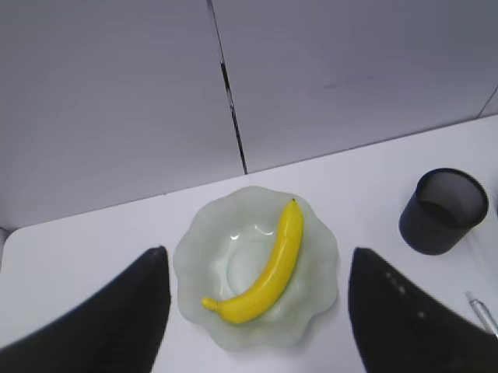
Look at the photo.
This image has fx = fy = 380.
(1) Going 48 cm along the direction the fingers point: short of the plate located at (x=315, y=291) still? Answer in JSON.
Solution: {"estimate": false}
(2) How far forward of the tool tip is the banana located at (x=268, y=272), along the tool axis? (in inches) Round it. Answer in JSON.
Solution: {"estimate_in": 13}
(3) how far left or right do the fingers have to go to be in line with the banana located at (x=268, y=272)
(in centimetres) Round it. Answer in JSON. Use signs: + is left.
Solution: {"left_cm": -2}
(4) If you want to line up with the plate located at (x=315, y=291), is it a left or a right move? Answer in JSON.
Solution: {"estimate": "right"}
